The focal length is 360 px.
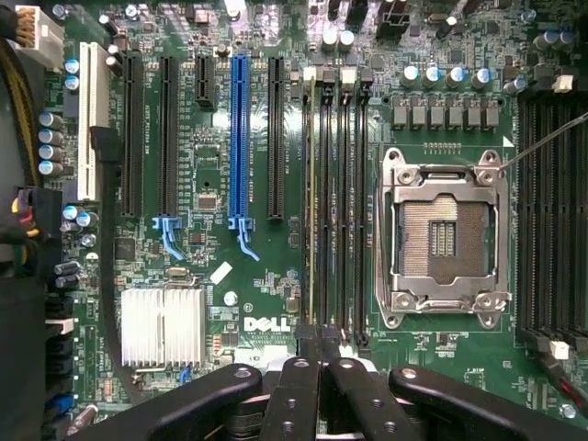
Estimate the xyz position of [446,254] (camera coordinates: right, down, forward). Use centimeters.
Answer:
(8.8, 1.7, 20.7)

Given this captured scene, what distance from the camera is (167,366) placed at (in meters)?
0.206

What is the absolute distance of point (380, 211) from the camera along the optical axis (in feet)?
0.638

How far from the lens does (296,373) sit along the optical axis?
0.330 ft

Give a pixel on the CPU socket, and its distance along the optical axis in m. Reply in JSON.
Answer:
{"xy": [446, 239], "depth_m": 0.207}

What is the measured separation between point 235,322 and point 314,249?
2.46 inches

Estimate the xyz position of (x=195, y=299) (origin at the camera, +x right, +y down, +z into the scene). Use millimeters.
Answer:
(-55, 42, 202)

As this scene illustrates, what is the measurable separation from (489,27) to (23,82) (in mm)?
261

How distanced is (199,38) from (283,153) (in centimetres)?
8.4

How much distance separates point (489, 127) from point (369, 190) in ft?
0.252

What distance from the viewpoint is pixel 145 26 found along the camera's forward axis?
209mm

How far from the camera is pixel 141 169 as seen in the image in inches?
8.19

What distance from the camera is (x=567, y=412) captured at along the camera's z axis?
0.209 metres

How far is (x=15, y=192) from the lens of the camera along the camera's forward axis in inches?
7.28

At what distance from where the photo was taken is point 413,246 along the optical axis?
0.676ft
